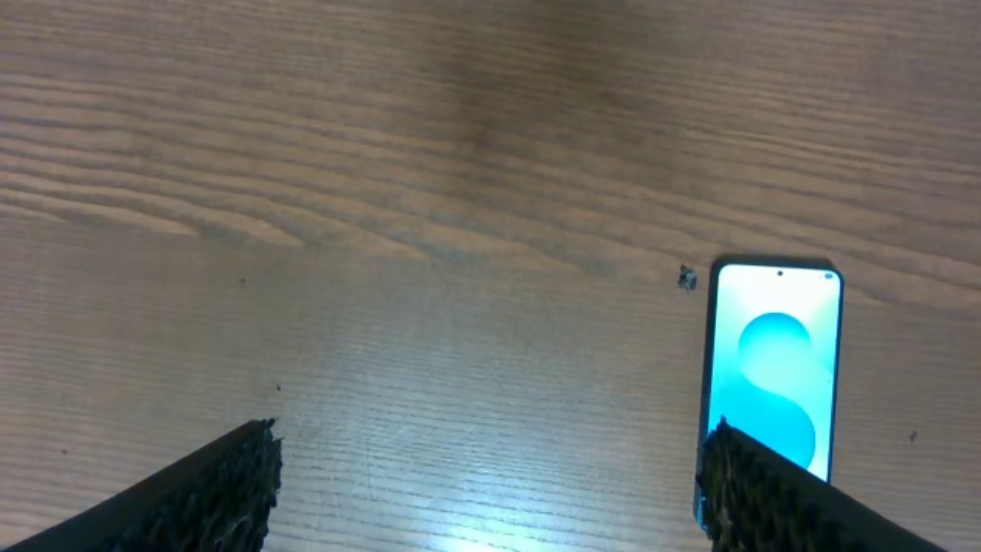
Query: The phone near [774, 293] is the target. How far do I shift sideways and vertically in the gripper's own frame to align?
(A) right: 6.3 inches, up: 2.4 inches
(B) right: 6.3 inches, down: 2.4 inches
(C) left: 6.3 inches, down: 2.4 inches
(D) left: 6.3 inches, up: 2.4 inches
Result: B
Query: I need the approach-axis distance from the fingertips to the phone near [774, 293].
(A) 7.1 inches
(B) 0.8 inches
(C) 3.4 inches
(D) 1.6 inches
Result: A
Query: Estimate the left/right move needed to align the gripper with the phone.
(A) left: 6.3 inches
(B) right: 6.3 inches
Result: B
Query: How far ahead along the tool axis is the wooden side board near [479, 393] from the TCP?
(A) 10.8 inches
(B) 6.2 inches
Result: B
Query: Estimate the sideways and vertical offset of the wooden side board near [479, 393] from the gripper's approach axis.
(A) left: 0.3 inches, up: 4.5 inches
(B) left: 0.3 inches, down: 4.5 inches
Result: B
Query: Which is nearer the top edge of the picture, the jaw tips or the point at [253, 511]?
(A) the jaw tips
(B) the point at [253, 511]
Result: A
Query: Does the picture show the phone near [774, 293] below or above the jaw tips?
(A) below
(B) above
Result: B
